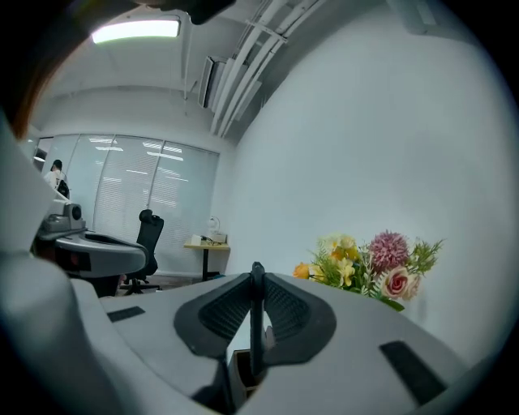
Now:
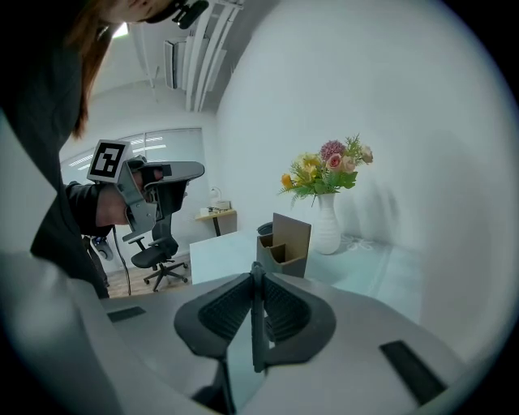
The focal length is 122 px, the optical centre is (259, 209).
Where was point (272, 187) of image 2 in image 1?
[276, 242]
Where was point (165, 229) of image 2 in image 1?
[149, 246]
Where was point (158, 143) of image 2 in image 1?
[175, 155]
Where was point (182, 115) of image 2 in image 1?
[204, 135]
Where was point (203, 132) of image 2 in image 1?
[220, 159]
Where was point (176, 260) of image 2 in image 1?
[151, 281]
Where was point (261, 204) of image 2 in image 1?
[258, 255]
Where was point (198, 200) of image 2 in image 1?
[193, 225]
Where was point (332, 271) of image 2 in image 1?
out of view
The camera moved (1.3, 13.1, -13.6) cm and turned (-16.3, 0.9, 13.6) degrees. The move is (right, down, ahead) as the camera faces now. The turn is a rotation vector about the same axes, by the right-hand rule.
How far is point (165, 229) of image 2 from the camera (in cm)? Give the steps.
In image 1: (149, 246)
Lens distortion: too large to triangulate
Depth ≈ 126.0 cm
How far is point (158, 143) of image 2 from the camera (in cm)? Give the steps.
In image 1: (175, 155)
Lens distortion: too large to triangulate
Depth ≈ 162.9 cm
